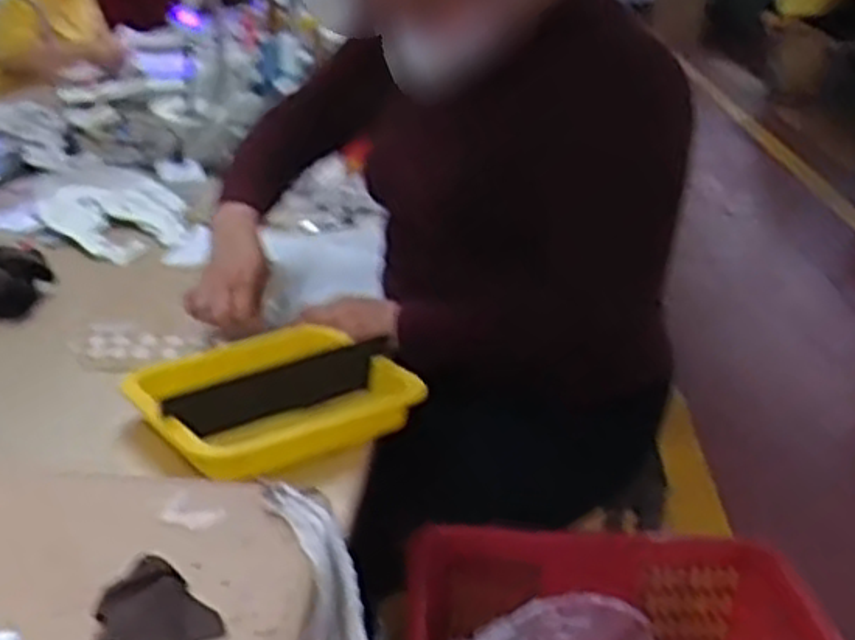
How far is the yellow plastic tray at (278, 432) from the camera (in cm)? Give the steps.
Edge pixels: (159, 436), (400, 367)
True size: about 24.6 cm
Apparent size = sqrt((400 - 159)^2 + (436 - 367)^2) = 251 px
Focal length: about 990 px
Depth = focal length * true size / apparent size = 990 * 24.6 / 251 = 97.0 cm
